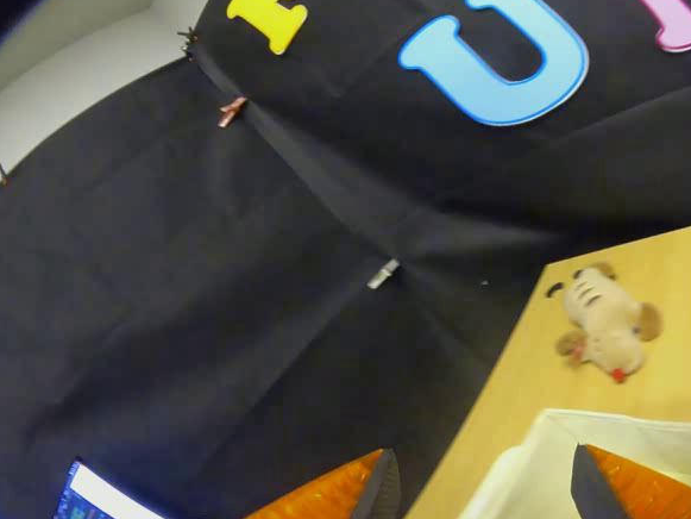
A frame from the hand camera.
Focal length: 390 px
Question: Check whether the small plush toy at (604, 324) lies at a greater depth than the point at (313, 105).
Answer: No

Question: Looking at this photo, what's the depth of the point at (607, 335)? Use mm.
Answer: 419mm

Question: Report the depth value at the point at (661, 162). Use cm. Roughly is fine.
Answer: 49cm

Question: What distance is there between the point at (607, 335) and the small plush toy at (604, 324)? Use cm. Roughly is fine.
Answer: 2cm

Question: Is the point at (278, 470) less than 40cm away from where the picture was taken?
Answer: No

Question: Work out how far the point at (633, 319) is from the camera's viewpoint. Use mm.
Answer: 420mm

